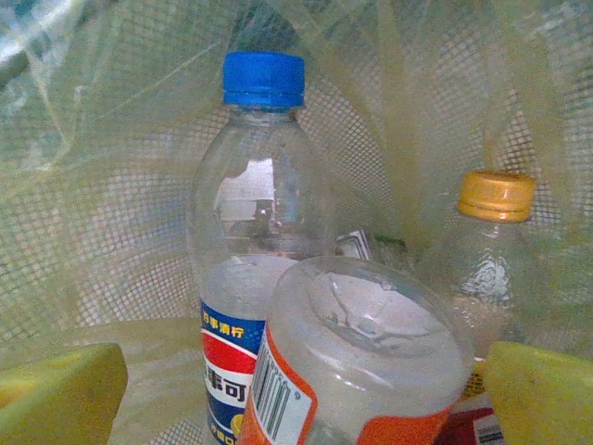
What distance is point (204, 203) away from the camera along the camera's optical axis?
0.474 ft

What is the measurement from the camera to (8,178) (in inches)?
4.46

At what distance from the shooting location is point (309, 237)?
0.483 ft

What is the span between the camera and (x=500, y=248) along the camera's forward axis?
6.37 inches

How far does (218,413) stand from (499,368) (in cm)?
12.3

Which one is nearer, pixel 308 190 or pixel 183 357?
pixel 308 190

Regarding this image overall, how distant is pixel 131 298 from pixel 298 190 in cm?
9.6

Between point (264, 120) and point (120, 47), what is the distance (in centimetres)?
5.1

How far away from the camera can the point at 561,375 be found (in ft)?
0.231

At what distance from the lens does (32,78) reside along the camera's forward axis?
0.106m

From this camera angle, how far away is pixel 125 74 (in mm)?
121

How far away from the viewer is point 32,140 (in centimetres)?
11.4

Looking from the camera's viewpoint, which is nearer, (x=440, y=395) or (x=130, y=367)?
(x=440, y=395)

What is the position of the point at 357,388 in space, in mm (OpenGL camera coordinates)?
(13, -36, -80)

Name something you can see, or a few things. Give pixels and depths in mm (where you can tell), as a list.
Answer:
- orange-labelled bottle (371, 352)
- blue-capped bottle (250, 278): 141 mm
- yellow-green bag (111, 185)
- yellow-capped bottle (491, 241): 163 mm

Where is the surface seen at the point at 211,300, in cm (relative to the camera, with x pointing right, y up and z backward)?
(-3.5, -3.0, -14.7)

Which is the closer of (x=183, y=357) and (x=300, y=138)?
(x=300, y=138)

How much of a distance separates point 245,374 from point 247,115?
0.338ft
